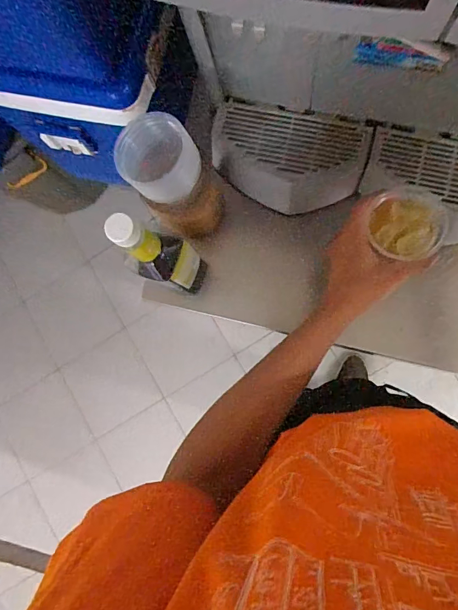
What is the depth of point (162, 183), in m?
0.515
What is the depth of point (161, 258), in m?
0.458
